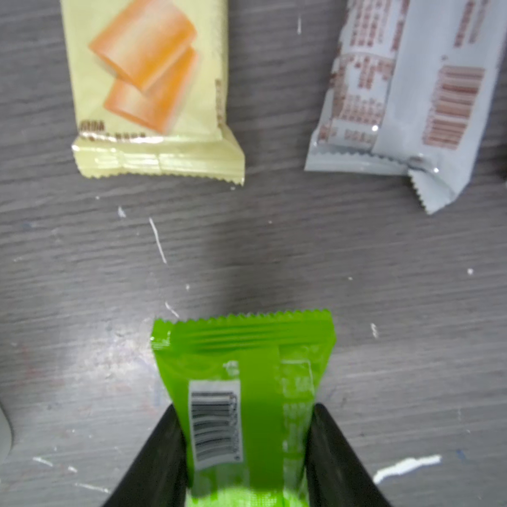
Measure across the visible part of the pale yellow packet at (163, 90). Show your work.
Actual size ~ 4.4 cm
Edges: (73, 98), (227, 86)
Apparent size = sqrt((227 - 73)**2 + (98 - 86)**2) = 154 px
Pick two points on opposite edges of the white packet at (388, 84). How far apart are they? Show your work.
Actual size ~ 4.7 cm
Edges: (333, 69), (488, 111)
Apparent size = sqrt((488 - 333)**2 + (111 - 69)**2) = 161 px
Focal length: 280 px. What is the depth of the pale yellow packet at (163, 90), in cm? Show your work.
Distance from the camera = focal length * actual size / apparent size = 280 * 4.4 / 154 = 8.0 cm
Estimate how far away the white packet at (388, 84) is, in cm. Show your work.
Distance from the camera = focal length * actual size / apparent size = 280 * 4.7 / 161 = 8.2 cm
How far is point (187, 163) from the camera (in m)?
0.090
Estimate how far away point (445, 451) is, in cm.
13.4
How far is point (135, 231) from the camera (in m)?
0.106
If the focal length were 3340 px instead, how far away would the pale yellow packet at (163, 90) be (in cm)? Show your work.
Distance from the camera = focal length * actual size / apparent size = 3340 * 4.4 / 154 = 95.4 cm
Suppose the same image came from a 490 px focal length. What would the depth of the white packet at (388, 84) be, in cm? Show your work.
Distance from the camera = focal length * actual size / apparent size = 490 * 4.7 / 161 = 14.3 cm
